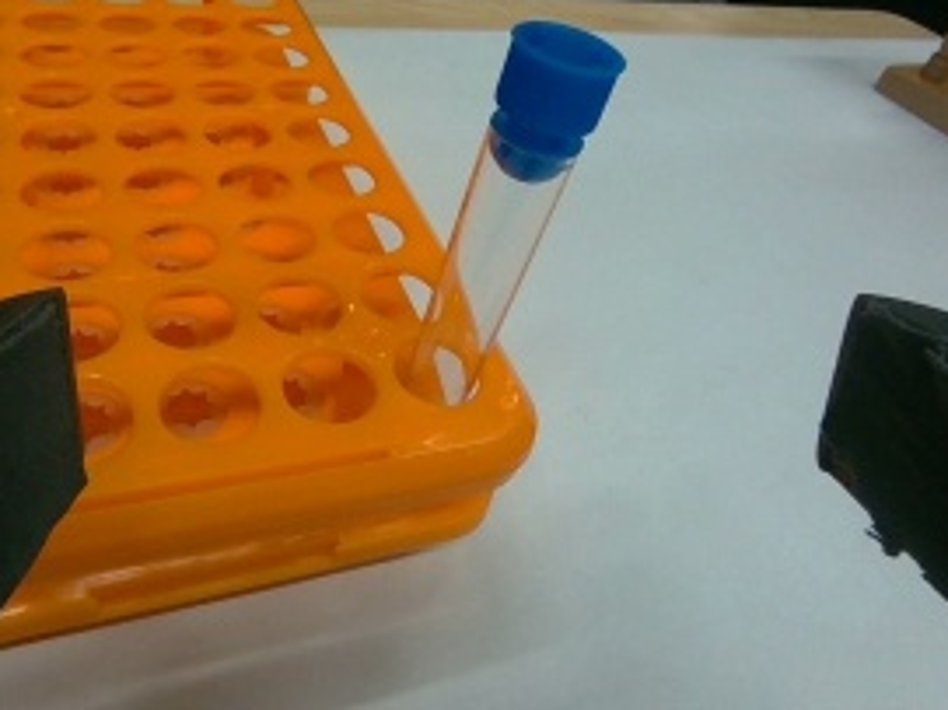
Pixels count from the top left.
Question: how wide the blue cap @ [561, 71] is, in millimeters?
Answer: 14 mm.

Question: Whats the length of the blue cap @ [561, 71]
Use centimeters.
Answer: 2 cm.

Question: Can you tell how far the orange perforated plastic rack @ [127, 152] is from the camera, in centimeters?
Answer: 19 cm.

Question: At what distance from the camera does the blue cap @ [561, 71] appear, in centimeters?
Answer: 10 cm.

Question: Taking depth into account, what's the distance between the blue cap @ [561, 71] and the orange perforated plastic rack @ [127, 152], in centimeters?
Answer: 13 cm.

